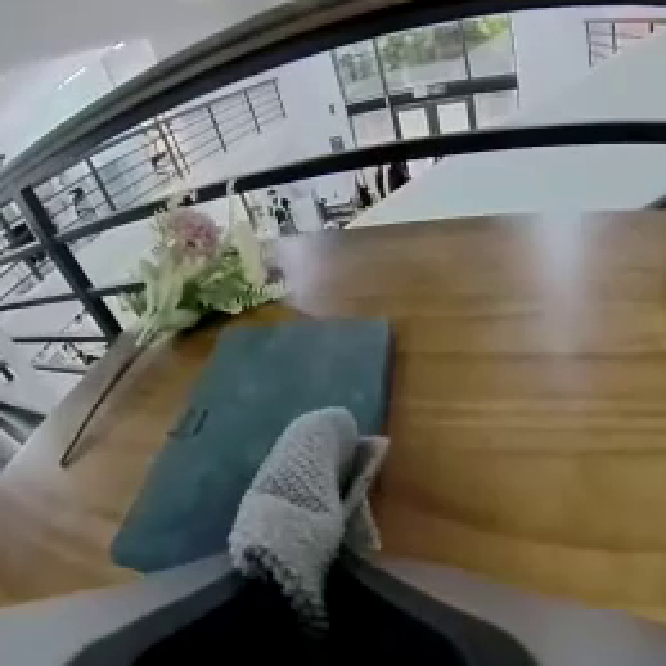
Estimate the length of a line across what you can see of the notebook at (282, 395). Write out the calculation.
Actual size ≈ 21.2 cm
Opposite edges: (130, 509), (381, 322)
Size in pixels = √((381 - 130)² + (509 - 322)²) = 313 px
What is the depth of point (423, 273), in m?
0.34
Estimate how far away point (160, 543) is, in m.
0.20
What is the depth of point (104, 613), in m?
0.06
